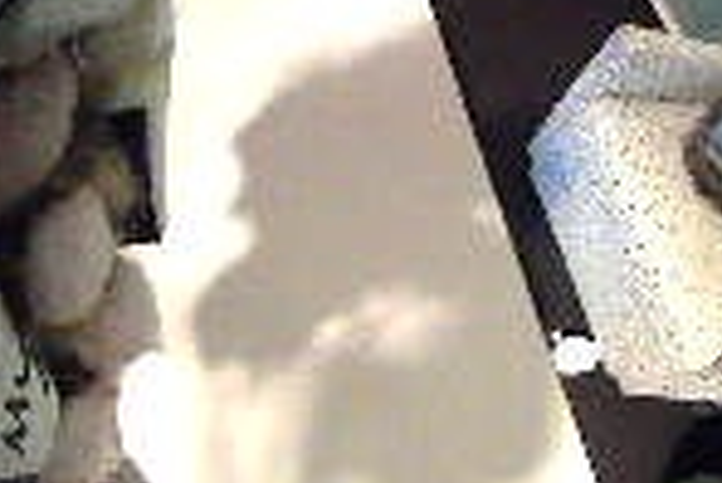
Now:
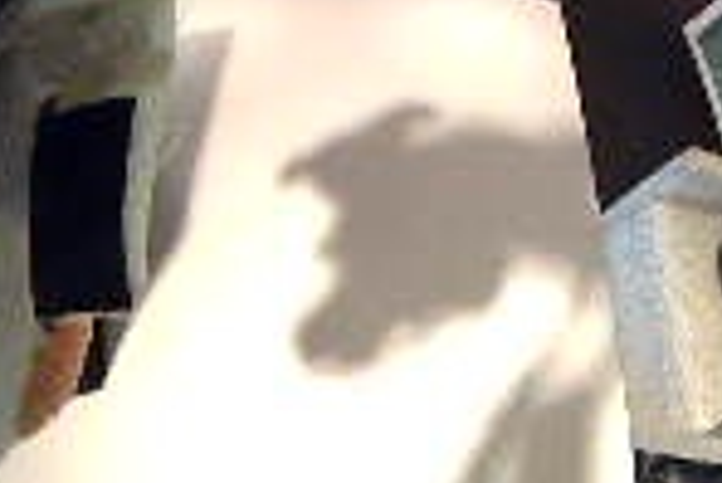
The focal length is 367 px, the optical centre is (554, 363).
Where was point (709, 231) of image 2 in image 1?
[667, 126]
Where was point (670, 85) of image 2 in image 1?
out of view
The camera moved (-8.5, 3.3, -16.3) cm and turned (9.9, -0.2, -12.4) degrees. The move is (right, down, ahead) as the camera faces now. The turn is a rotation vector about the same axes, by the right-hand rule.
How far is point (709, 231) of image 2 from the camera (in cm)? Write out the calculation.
Match in image 1: (667, 126)
Lens distortion: too large to triangulate
Estimated depth ≈ 100.5 cm
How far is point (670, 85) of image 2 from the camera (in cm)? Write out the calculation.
Match in image 1: out of view, so can't triangulate
Estimated depth ≈ 177.2 cm
